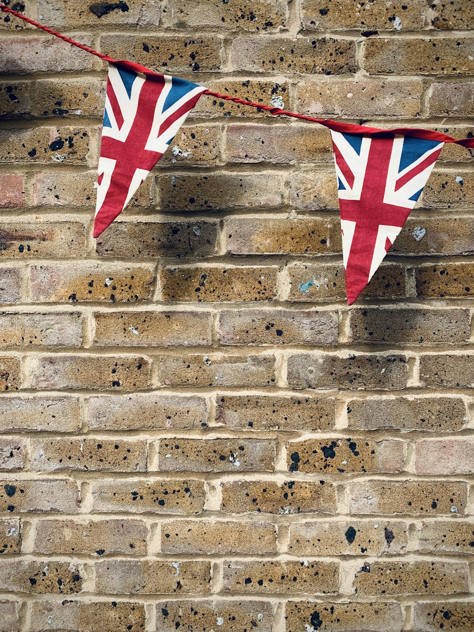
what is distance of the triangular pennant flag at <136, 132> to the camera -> 102.3 centimetres
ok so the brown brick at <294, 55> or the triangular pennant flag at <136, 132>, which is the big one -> the triangular pennant flag
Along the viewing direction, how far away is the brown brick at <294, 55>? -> 118.8 centimetres
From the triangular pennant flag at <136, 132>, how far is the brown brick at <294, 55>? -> 35.3 centimetres
